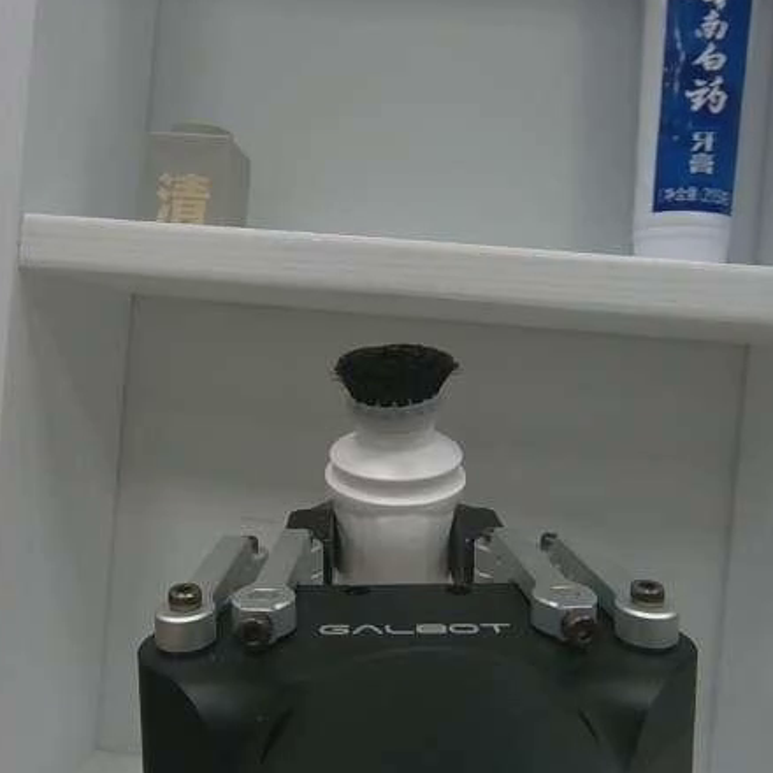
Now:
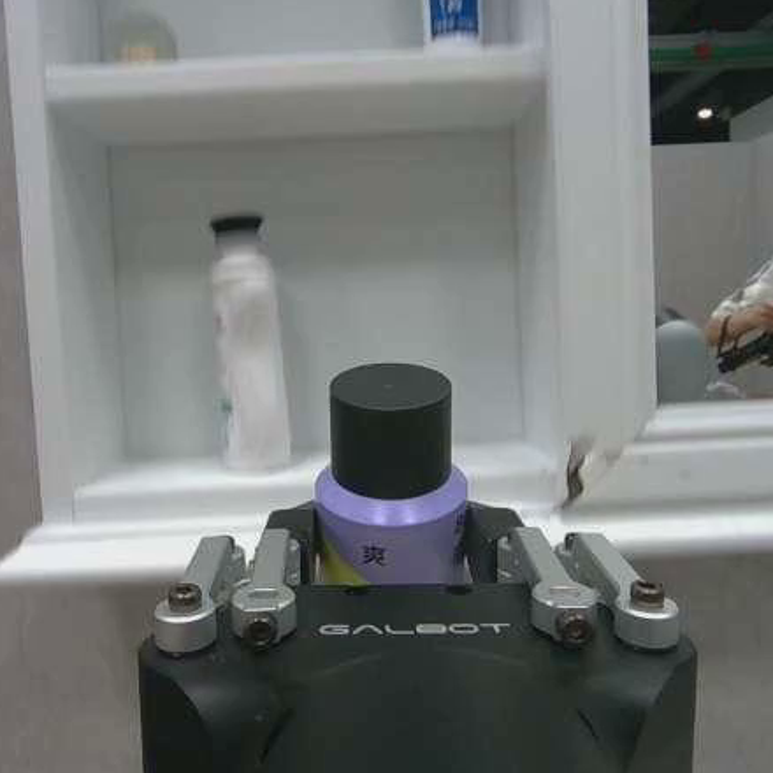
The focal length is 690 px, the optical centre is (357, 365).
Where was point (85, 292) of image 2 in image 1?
[54, 536]
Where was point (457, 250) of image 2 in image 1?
[630, 522]
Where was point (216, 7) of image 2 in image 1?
[319, 118]
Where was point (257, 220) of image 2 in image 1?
hidden
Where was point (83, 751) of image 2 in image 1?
out of view
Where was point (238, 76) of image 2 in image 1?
[331, 268]
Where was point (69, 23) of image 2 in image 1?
[88, 134]
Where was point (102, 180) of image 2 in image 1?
[119, 345]
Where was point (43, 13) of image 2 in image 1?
[33, 127]
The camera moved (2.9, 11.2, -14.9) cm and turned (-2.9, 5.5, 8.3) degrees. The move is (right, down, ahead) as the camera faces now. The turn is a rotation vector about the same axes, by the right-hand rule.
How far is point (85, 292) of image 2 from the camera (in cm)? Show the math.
Same point in image 1: (54, 536)
Lens distortion: small
Corrected for the turn = (54, 536) rotated by (2.9, -5.5, -8.3) degrees = (3, 554)
Parallax in y = 554 - 292 = 262 px
Pixels from centre = 554 - 365 = 189 px
Depth = (focal length × move down - pixels from centre × move ahead) / parallax = (690 × 11.2 - 189 × (-14.9)) / 262 = (7728 - (-2816.1)) / 262 = 10544.1 / 262 = 40.2 cm
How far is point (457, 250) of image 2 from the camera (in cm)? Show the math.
Same point in image 1: (630, 522)
Lens distortion: small
Corrected for the turn = (630, 522) rotated by (2.9, -5.5, -8.3) degrees = (570, 447)
Parallax in y = 447 - 250 = 197 px
Pixels from centre = 447 - 365 = 82 px
Depth = (focal length × move down - pixels from centre × move ahead) / parallax = (690 × 11.2 - 82 × (-14.9)) / 197 = (7728 - (-1221.8)) / 197 = 8949.8 / 197 = 45.4 cm
